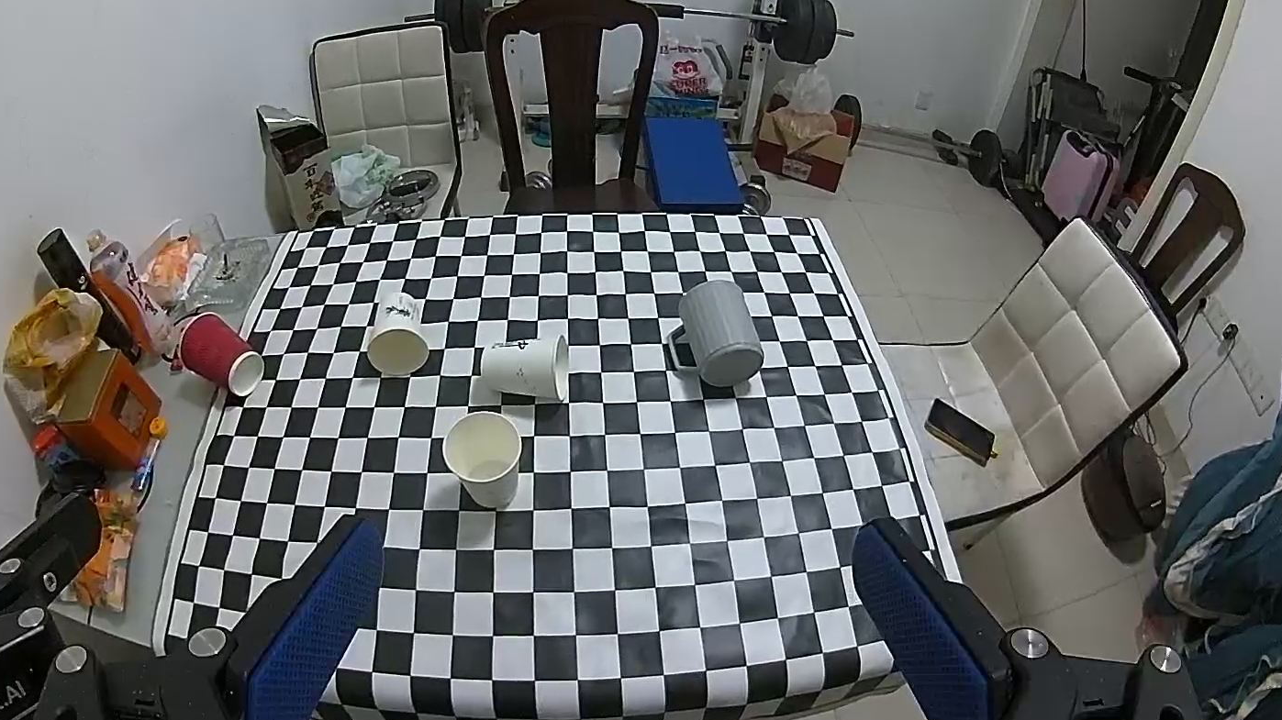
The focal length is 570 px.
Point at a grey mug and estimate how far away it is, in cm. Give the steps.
Pixel: (719, 334)
Endpoints: (693, 287), (726, 387)
Apparent span = √((726 − 693)² + (387 − 287)²) = 105 px
True span ≈ 12.2 cm
Distance from the camera = focal length × true span / apparent span = 570 × 12.2 / 105 = 66.2 cm
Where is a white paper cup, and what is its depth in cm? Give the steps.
Pixel: (480, 449)
Endpoints: (445, 460), (518, 460)
Apparent span = 518 − 445 = 73 px
True span ≈ 6.8 cm
Distance from the camera = focal length × true span / apparent span = 570 × 6.8 / 73 = 53.1 cm
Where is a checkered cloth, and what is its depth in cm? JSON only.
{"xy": [663, 578], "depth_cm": 50.8}
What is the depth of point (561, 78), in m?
1.246
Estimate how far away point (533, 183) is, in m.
1.510
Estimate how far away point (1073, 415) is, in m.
0.811
